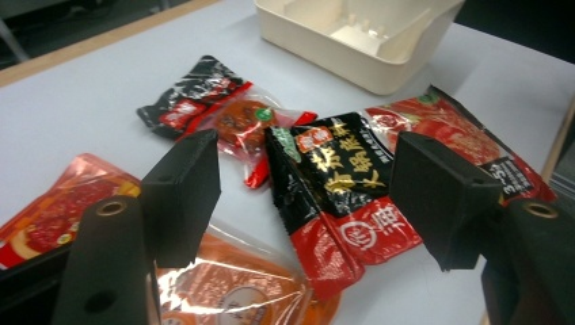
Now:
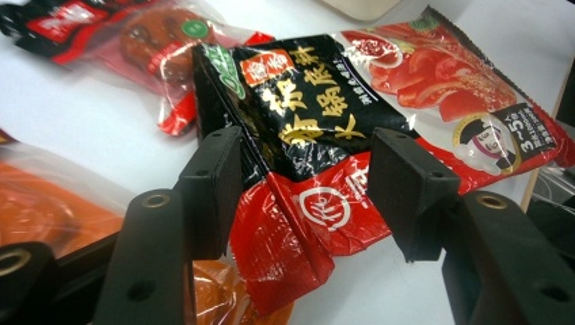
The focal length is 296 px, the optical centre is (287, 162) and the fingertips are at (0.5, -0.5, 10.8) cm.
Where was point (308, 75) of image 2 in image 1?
[343, 143]
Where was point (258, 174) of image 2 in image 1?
[313, 212]
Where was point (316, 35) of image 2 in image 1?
[347, 113]
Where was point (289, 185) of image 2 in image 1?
[334, 220]
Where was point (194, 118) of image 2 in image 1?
[267, 176]
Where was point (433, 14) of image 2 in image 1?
[435, 90]
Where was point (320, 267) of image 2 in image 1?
[356, 271]
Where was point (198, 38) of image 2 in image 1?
[266, 121]
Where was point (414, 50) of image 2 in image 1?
[419, 121]
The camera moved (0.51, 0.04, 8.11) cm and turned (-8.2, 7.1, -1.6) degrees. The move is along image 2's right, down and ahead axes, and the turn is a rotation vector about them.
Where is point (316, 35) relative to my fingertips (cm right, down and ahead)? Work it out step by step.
Same point in image 1: (347, 113)
Lens distortion: small
With the camera's turn undone = (347, 113) rotated by (8.2, -7.1, 1.6) degrees = (313, 71)
Shift in y = 71 - 35 = 36 px
Pixels from centre = 71 - 162 = -91 px
Depth = (focal length × move down - pixels from centre × move ahead) / shift = (296 × 0.04 - (-91) × 8.11) / 36 = (11.84 - (-738.01)) / 36 = 749.85 / 36 = 20.8 cm
Right of the camera = (x - centre x) × depth / focal length = (316 - 287) × 20.8 / 296 = 2.0 cm
Down from the camera = (y - centre y) × depth / focal length = (35 - 162) × 20.8 / 296 = -8.9 cm
From the fingertips = (right, down, depth) - fingertips = (2.0, -8.9, 20.8) - (0.5, -0.5, 10.8) = (1.5, -8.4, 10.0) cm
Would the fingertips close on that exact spot? no
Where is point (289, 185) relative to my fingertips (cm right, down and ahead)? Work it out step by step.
Same point in image 1: (334, 220)
Lens distortion: small
With the camera's turn undone = (334, 220) rotated by (8.2, -7.1, 1.6) degrees = (295, 177)
Shift in y = 177 - 185 = -8 px, too small to triangulate
Depth ≈ 14.6 cm
Right of the camera = (x - centre x) × depth / focal length = (289 - 287) × 14.6 / 296 = 0.1 cm
Down from the camera = (y - centre y) × depth / focal length = (185 - 162) × 14.6 / 296 = 1.1 cm
From the fingertips = (right, down, depth) - fingertips = (0.1, 1.1, 14.6) - (0.5, -0.5, 10.8) = (-0.4, 1.6, 3.8) cm
Would the fingertips close on that exact spot? no
